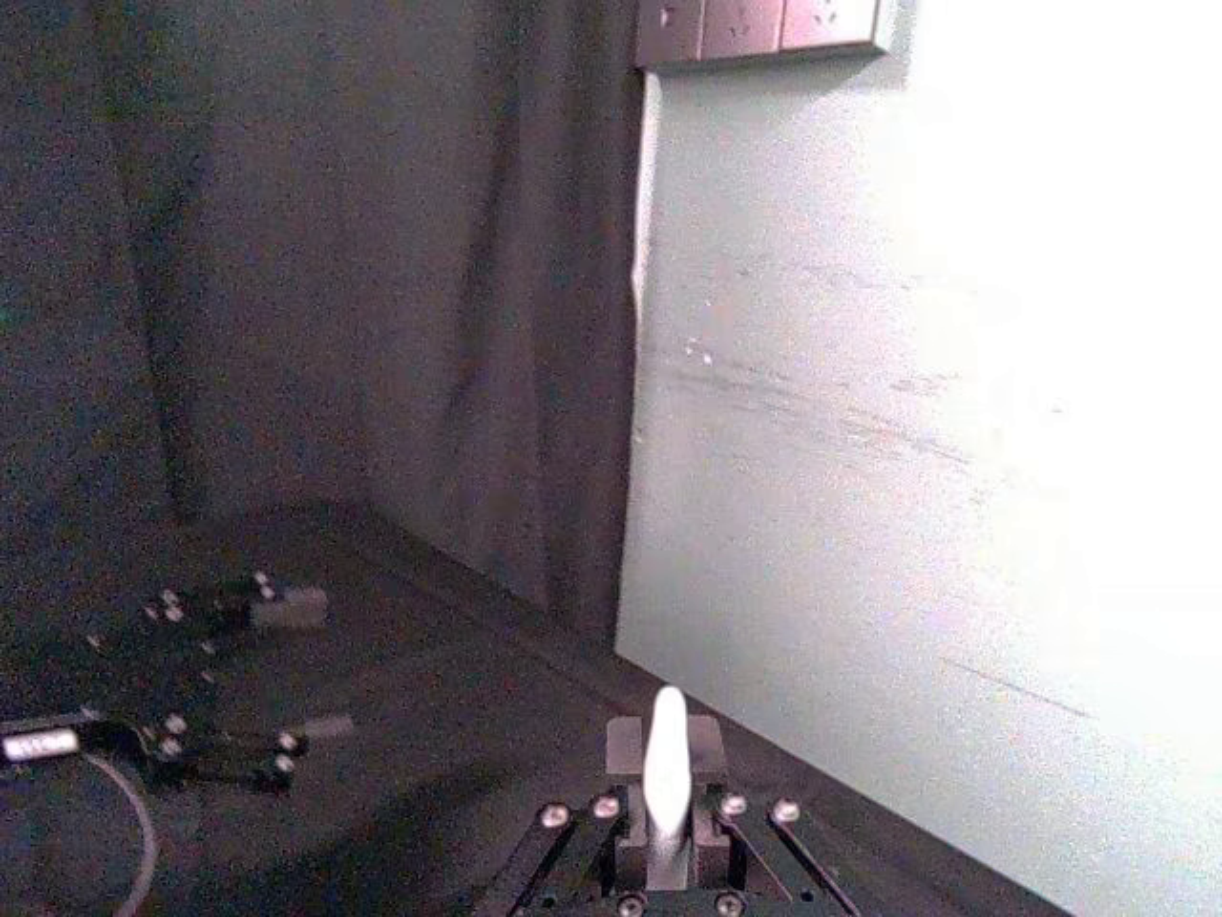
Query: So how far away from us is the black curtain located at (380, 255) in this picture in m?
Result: roughly 0.770m
